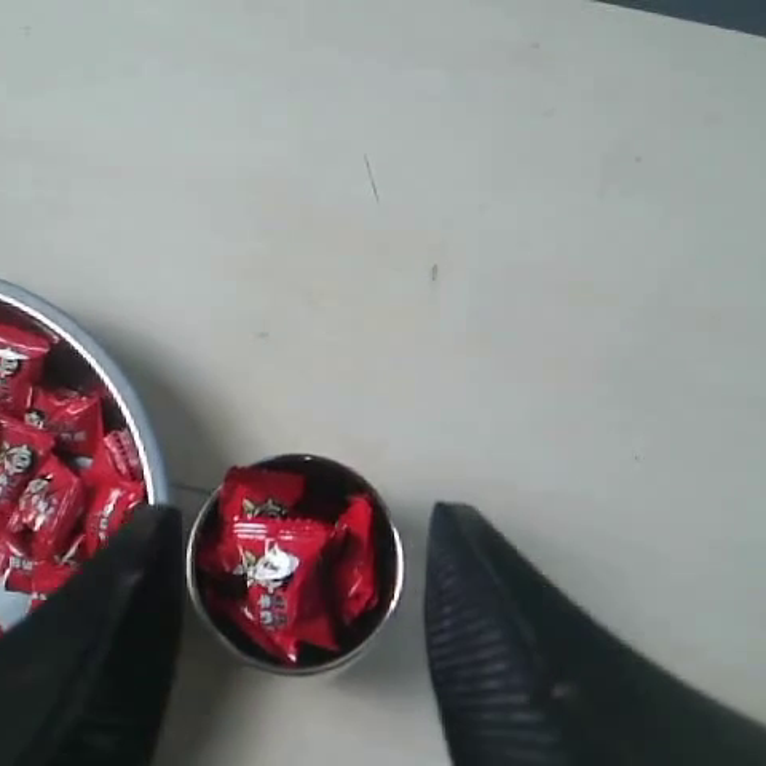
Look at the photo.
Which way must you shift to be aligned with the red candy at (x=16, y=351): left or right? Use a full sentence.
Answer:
Aligning the TCP with the red candy at (x=16, y=351) requires a shift to the left.
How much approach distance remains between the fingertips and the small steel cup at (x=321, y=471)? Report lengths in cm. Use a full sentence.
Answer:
Only counting the approach direction, the small steel cup at (x=321, y=471) is forward of the fingertip plane by 12.1 centimetres.
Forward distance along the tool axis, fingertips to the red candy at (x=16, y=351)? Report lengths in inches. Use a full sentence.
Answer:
The fingertips would come level with the red candy at (x=16, y=351) after a forward move of 7.8 inches.
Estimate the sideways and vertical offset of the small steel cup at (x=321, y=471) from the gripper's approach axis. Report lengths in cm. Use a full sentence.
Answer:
In the gripper frame, pointing the fingers straight at the small steel cup at (x=321, y=471) calls for a shift of 0.5 centimetres right and 5.2 centimetres down.
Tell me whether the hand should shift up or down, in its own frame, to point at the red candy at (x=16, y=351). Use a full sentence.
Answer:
In gripper coordinates, the vertical direction toward the red candy at (x=16, y=351) is down.
